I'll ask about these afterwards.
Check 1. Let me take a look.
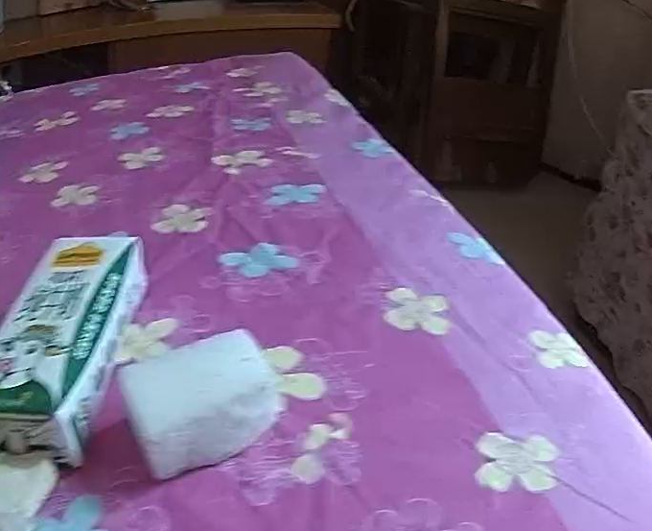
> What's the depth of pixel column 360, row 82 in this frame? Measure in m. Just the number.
1.747
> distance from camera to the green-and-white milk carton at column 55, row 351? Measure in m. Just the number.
0.216
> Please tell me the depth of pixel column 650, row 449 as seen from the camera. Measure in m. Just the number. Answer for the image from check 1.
0.252
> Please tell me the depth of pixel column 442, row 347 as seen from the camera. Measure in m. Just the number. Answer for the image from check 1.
0.296
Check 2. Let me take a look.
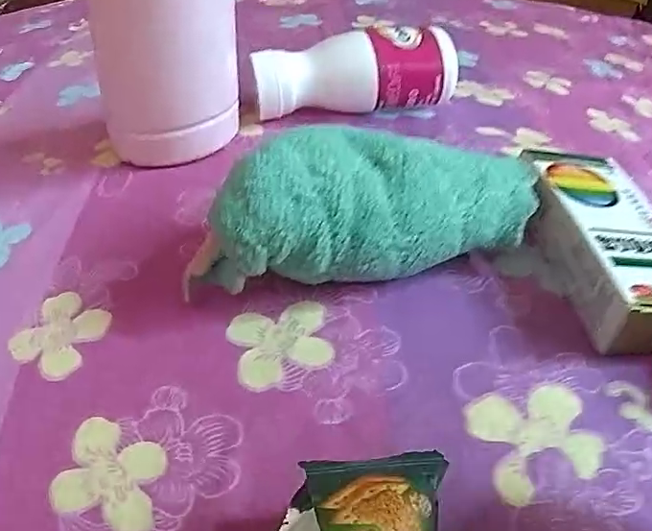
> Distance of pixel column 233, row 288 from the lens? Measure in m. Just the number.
0.201
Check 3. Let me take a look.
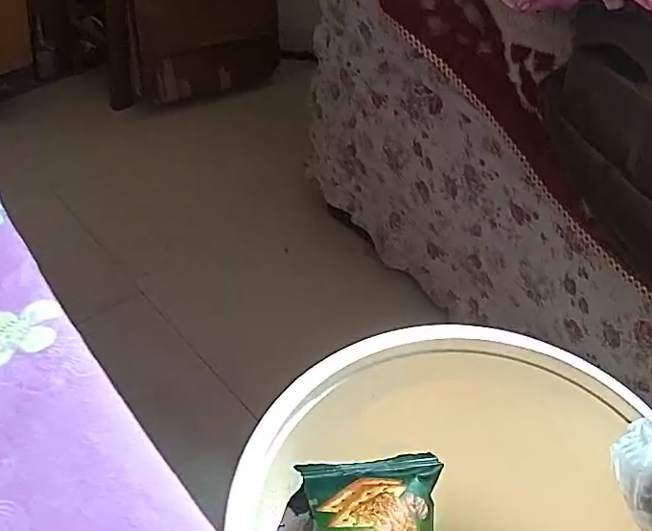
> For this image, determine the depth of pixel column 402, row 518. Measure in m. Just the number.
0.112
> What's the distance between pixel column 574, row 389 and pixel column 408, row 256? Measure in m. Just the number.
0.554
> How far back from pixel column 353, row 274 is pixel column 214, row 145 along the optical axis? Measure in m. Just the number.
0.298
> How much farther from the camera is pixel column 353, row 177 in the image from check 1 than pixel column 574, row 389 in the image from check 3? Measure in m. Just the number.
0.131
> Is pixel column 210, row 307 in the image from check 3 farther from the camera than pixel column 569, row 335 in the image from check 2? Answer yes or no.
yes
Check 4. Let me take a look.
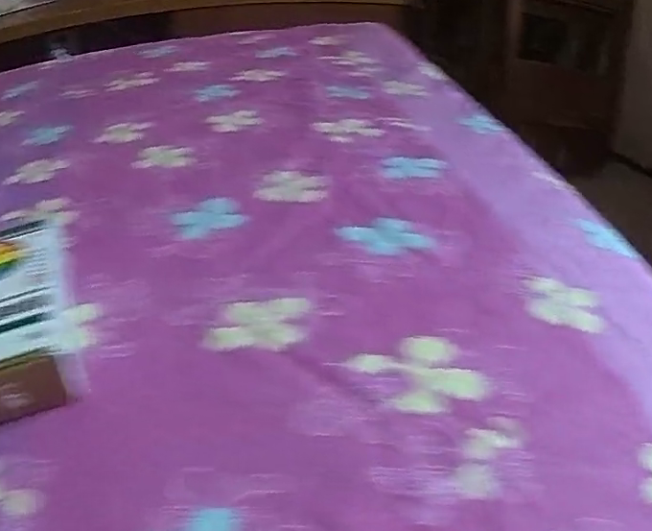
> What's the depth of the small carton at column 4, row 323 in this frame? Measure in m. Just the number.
0.206
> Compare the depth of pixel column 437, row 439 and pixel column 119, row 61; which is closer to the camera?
pixel column 437, row 439
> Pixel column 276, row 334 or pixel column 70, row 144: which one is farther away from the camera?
pixel column 70, row 144
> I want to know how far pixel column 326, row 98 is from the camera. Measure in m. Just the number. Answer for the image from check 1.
0.621
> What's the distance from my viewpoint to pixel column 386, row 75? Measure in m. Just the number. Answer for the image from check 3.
0.753
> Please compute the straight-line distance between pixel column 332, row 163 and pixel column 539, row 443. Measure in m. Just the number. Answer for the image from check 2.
0.113
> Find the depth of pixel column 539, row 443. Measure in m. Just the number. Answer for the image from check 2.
0.170
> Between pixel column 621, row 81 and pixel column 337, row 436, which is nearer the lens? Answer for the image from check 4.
pixel column 337, row 436
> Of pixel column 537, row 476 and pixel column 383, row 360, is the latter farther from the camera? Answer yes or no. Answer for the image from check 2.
yes
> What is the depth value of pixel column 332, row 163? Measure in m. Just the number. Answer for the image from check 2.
0.198
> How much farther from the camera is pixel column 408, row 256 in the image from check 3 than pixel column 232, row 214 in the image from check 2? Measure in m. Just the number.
0.688
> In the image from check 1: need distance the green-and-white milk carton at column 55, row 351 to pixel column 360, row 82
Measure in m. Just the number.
1.656
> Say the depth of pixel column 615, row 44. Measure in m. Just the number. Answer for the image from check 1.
1.445
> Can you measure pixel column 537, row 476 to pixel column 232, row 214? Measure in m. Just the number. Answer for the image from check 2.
0.124
